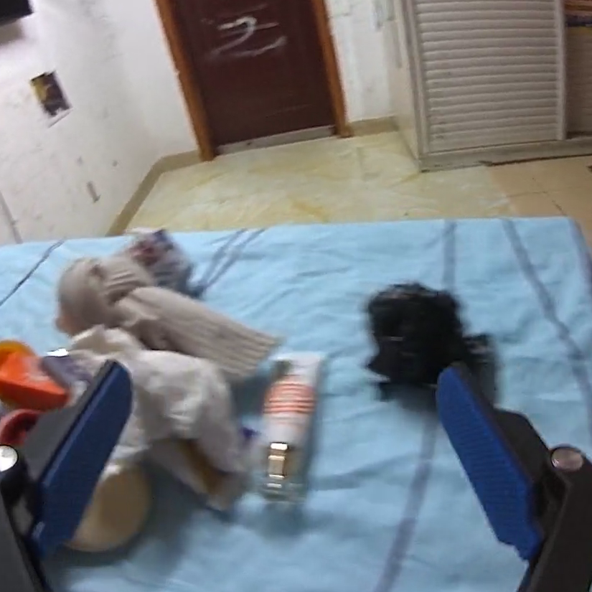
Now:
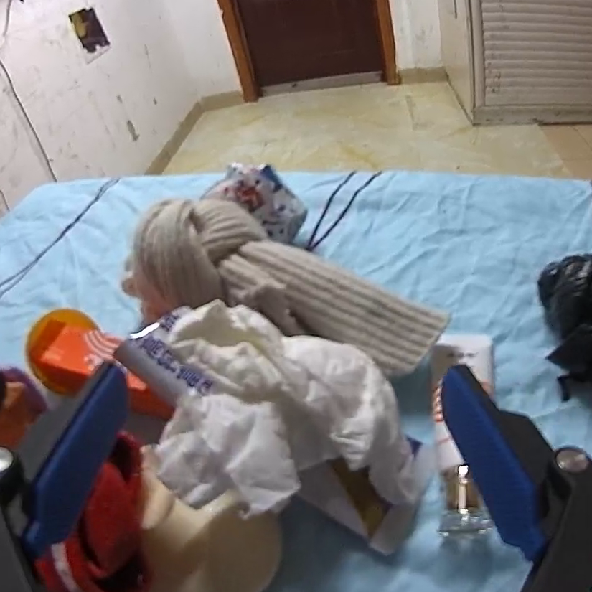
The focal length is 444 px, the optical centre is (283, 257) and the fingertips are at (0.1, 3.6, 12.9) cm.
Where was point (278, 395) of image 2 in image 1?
[135, 386]
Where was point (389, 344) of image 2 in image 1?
[230, 357]
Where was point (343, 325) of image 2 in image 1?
[197, 344]
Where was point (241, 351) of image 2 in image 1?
[112, 358]
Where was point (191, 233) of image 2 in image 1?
[93, 281]
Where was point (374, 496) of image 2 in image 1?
[206, 464]
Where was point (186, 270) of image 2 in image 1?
[90, 308]
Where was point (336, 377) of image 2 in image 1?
[173, 374]
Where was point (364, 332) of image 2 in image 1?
[212, 349]
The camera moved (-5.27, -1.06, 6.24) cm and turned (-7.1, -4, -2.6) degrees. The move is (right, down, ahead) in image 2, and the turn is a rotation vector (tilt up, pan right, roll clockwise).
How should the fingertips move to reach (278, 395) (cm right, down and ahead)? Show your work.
In image 1: (135, 386)
Lens distortion: too large to triangulate
Estimated depth ≈ 12.5 cm
Right of the camera = (x - centre x) · depth / focal length = (278 - 283) · 12.5 / 444 = -0.1 cm
Down from the camera = (y - centre y) · depth / focal length = (395 - 257) · 12.5 / 444 = 3.9 cm
From the fingertips = (right, down, depth) - fingertips = (-0.1, 3.9, 12.5) - (0.1, 3.6, 12.9) = (-0.2, 0.3, -0.4) cm
Would the fingertips close on that exact spot? yes
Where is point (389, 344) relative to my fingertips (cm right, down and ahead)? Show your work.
In image 1: (230, 357)
Lens distortion: small
Corrected for the turn = (230, 357) rotated by (7.1, 4, 2.6) degrees = (259, 298)
Disparity in x = 259 - 389 = -130 px
Pixels from centre = 259 - 283 = -24 px
Depth = (focal length · move right - pixels from centre · move ahead) / disparity = (444 · (-5.27) - (-24) · 6.24) / (-130) = (-2339.88 - (-149.76)) / (-130) = -2190.12 / (-130) = 16.8 cm
Right of the camera = (x - centre x) · depth / focal length = (389 - 283) · 16.8 / 444 = 4.0 cm
Down from the camera = (y - centre y) · depth / focal length = (344 - 257) · 16.8 / 444 = 3.3 cm
From the fingertips = (right, down, depth) - fingertips = (4.0, 3.3, 16.8) - (0.1, 3.6, 12.9) = (3.9, -0.3, 3.9) cm
Would the fingertips close on that exact spot? no
